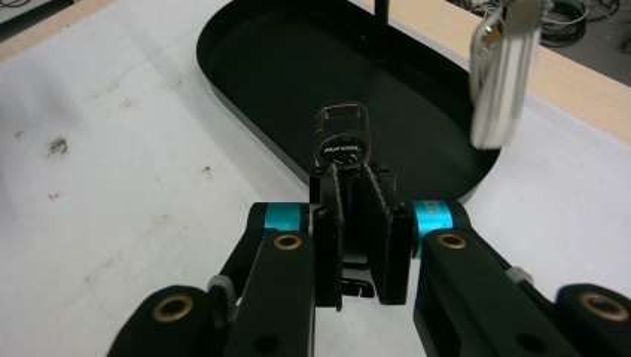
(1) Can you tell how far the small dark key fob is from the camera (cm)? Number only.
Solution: 13.3
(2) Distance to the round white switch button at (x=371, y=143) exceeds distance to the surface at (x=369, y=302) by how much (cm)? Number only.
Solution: no round white switch button visible
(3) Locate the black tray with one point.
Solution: (x=246, y=67)
